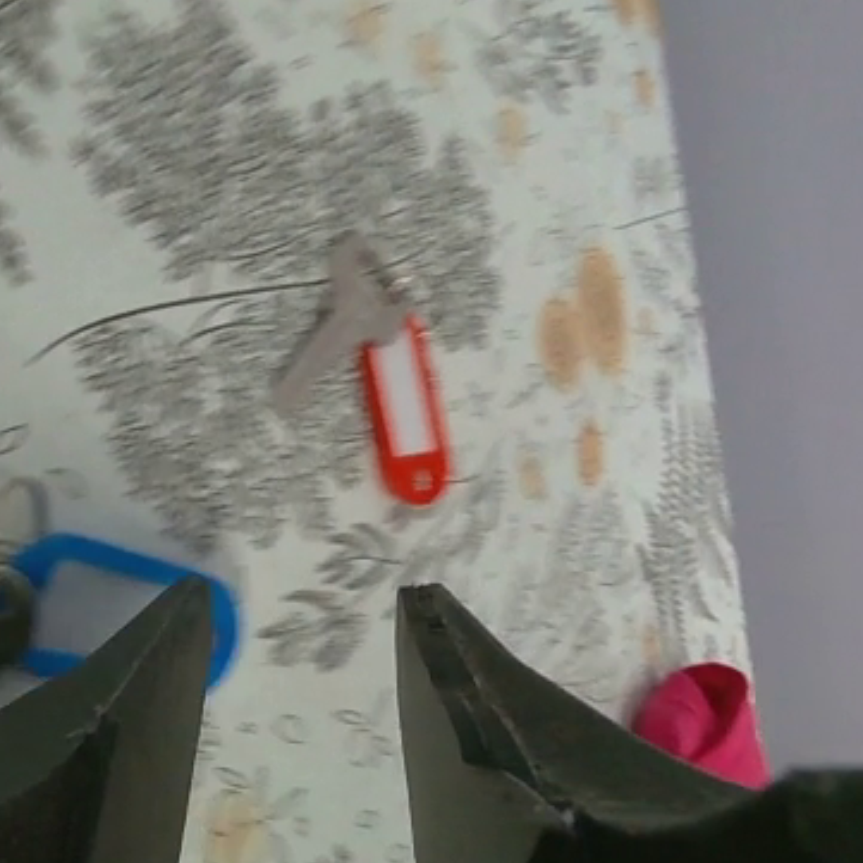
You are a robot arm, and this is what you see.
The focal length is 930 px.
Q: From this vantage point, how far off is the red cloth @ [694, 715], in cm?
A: 32.2 cm.
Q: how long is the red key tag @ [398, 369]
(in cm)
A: 3.8 cm.
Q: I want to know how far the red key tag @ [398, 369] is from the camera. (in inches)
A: 8.5 in.
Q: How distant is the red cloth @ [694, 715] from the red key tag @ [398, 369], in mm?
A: 187 mm.
